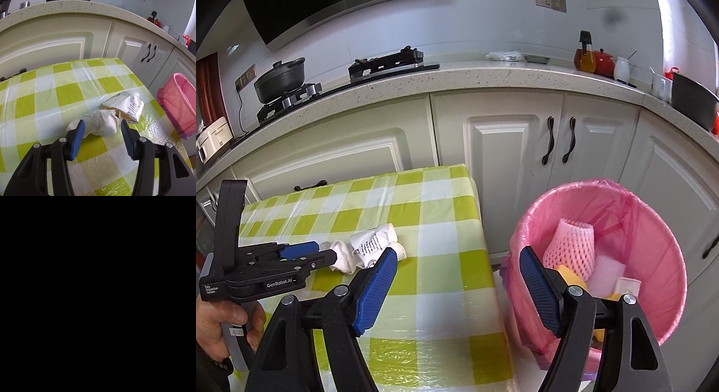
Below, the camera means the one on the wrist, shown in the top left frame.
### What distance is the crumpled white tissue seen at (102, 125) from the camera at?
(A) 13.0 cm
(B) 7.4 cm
A

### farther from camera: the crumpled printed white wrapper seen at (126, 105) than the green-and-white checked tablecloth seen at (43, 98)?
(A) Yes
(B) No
B

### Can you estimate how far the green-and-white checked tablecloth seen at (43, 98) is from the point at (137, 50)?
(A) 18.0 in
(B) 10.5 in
A

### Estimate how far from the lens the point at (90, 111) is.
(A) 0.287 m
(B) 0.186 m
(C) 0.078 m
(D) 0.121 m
B

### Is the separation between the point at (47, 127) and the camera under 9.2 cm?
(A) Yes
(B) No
B

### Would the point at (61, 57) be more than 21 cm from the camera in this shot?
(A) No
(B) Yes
B

